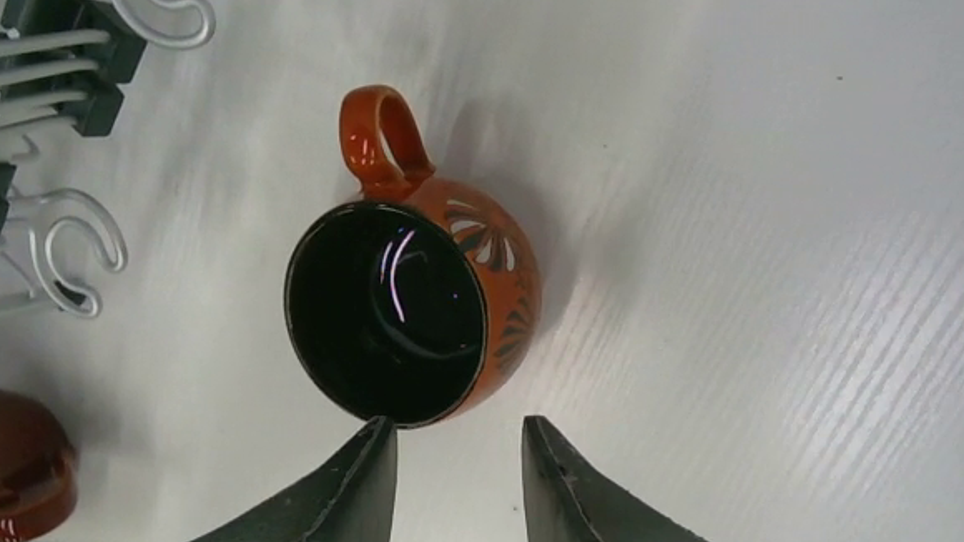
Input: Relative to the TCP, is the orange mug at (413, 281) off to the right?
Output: no
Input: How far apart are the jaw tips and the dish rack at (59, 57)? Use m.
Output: 0.182 meters.
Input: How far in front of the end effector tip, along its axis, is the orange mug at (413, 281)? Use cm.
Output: The orange mug at (413, 281): 8.7 centimeters.
